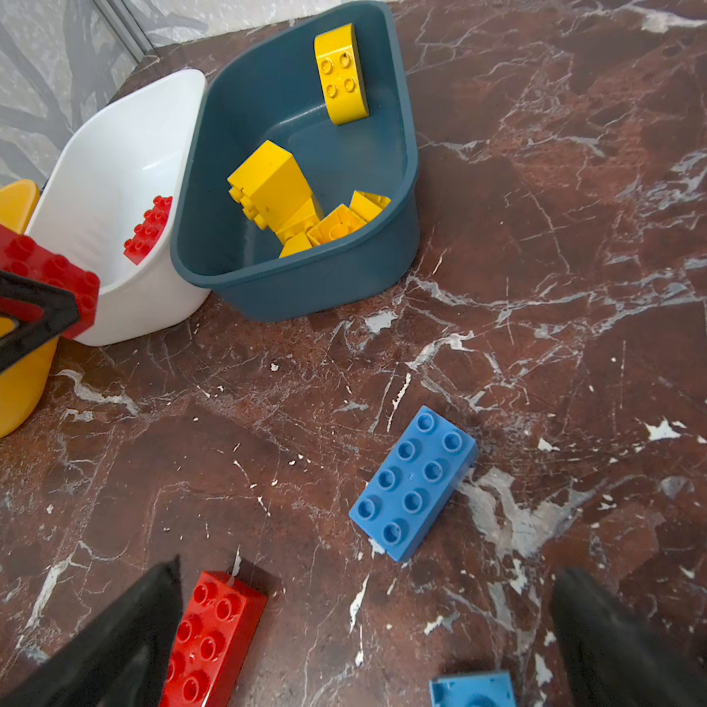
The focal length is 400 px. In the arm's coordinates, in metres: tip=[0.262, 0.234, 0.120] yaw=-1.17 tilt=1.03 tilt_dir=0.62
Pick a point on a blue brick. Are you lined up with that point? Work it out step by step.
Blue brick: pixel (412, 484)
Where the gripper would land if it went straight down: (438, 592)
Offset right in the picture ≈ -0.004 m
Offset up in the picture ≈ 0.042 m
Picture right, in the arm's axes = (cos(yaw), sin(yaw)) = (cos(-1.17), sin(-1.17)) = (0.390, -0.921)
Picture up, in the arm's axes = (-sin(yaw), cos(yaw)) = (0.921, 0.390)
Move = offset right · picture right + offset up · picture up = -0.004 · (0.390, -0.921) + 0.042 · (0.921, 0.390) = (0.037, 0.020) m
Target = tip + move = (0.262, 0.234) + (0.037, 0.020) = (0.299, 0.254) m
Length of the move = √(0.037² + 0.020²) = 0.042 m
Lined up (within 0.02 m)? 0.042 ≥ 0.02, so no
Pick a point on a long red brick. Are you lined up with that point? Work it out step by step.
Long red brick: pixel (214, 637)
Where the gripper would land if it went straight down: (438, 592)
Offset right in the picture ≈ -0.104 m
Offset up in the picture ≈ -0.017 m
Picture right, in the arm's axes = (cos(yaw), sin(yaw)) = (cos(-1.17), sin(-1.17)) = (0.390, -0.921)
Picture up, in the arm's axes = (-sin(yaw), cos(yaw)) = (0.921, 0.390)
Move = offset right · picture right + offset up · picture up = -0.104 · (0.390, -0.921) + (-0.017) · (0.921, 0.390) = (-0.056, 0.089) m
Target = tip + move = (0.262, 0.234) + (-0.056, 0.089) = (0.206, 0.323) m
Length of the move = √((-0.056)² + 0.089²) = 0.105 m
Lined up (within 0.02 m)? 0.105 ≥ 0.02, so no
